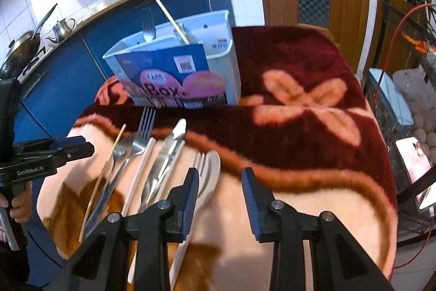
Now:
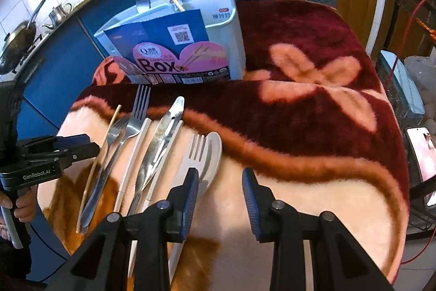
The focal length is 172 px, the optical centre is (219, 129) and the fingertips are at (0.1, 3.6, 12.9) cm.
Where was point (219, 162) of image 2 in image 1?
[218, 177]
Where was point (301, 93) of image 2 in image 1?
[290, 116]
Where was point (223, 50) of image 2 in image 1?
[221, 78]
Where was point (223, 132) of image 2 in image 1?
[221, 151]
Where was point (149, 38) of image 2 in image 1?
[156, 66]
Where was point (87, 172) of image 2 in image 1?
[92, 185]
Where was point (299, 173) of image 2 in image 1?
[289, 185]
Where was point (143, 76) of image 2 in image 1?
[147, 99]
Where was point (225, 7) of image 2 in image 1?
[223, 37]
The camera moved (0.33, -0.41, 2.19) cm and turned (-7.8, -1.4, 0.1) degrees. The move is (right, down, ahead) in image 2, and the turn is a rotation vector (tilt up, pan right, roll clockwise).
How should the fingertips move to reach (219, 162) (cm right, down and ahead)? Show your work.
Match in image 1: (218, 177)
Lens distortion: too large to triangulate
Depth by eye ~ 14.1 cm
Right of the camera = (x - centre x) * depth / focal length = (219 - 219) * 14.1 / 172 = 0.0 cm
Down from the camera = (y - centre y) * depth / focal length = (162 - 129) * 14.1 / 172 = 2.7 cm
Offset = (right, down, depth) - fingertips = (0.0, 2.7, 14.1) - (0.1, 3.6, 12.9) = (-0.1, -0.9, 1.2) cm
Would the fingertips close on that exact spot? maybe
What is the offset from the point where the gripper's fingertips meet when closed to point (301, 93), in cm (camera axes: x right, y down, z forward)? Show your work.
Match in image 1: (290, 116)
Lens distortion: too large to triangulate
Depth by eye ~ 16.5 cm
Right of the camera ~ 8.7 cm
Down from the camera ~ -3.7 cm
Offset = (right, down, depth) - fingertips = (8.7, -3.7, 16.5) - (0.1, 3.6, 12.9) = (8.6, -7.3, 3.6) cm
Would the fingertips close on that exact spot? no
